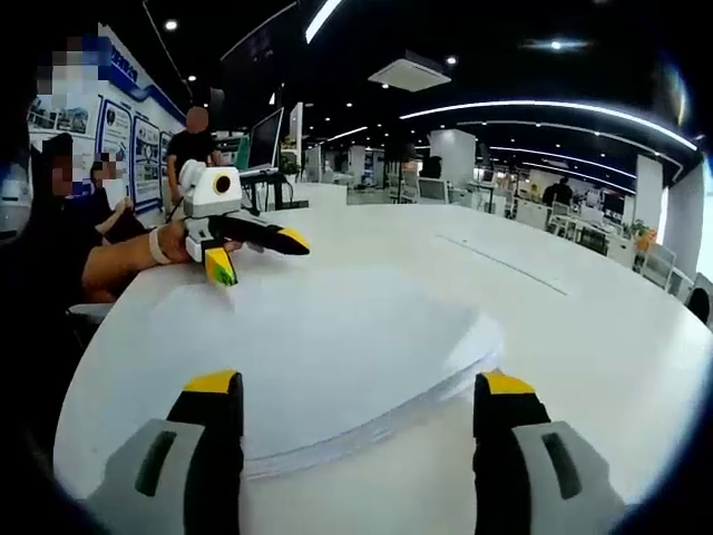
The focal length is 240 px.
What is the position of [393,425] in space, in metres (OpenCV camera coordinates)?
(0.019, 0.083, 0.105)

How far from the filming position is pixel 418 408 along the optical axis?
11.3 cm

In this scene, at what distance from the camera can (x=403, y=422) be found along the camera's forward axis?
10.5 centimetres

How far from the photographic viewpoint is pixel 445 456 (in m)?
0.08

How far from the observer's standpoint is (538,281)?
22.0 centimetres

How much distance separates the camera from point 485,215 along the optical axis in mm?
716

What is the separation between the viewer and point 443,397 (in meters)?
0.12

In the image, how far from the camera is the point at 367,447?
0.306 feet

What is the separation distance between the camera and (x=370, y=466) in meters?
0.08

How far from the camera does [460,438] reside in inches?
3.32
